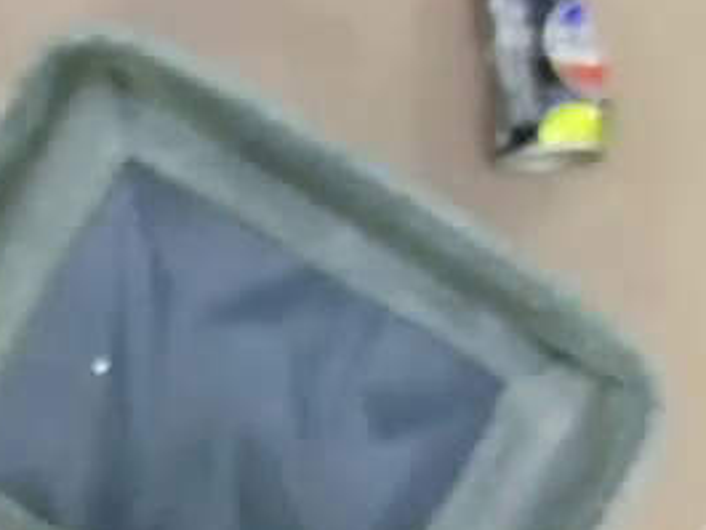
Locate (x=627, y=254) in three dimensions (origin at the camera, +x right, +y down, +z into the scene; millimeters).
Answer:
(137, -8, 478)

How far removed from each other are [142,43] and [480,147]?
0.183 m

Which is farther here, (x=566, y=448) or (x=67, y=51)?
(x=566, y=448)

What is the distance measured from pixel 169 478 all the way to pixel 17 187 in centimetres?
14.3

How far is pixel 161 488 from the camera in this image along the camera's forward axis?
416 mm

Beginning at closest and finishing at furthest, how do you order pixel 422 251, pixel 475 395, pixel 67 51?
pixel 67 51 < pixel 422 251 < pixel 475 395

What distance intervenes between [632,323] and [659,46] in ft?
0.475

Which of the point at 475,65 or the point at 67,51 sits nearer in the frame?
the point at 67,51

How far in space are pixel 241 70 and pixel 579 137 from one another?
15.4 cm

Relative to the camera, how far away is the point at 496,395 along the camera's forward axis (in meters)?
0.448

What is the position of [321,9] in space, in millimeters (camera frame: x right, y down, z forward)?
(-12, -121, 454)

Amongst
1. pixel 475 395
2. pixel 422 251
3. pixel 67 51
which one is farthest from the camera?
pixel 475 395

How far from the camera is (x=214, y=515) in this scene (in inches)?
16.51

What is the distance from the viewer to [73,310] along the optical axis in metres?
0.414

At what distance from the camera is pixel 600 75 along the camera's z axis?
436 mm

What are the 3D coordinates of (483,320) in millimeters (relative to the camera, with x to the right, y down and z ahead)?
(60, 24, 444)

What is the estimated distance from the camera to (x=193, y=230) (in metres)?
0.427

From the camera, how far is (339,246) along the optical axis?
438 mm

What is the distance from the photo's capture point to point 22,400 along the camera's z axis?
0.406 metres

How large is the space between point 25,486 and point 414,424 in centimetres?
17.6

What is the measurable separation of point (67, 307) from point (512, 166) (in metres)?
0.216

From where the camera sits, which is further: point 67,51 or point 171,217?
point 171,217

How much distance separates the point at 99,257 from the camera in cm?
41.8
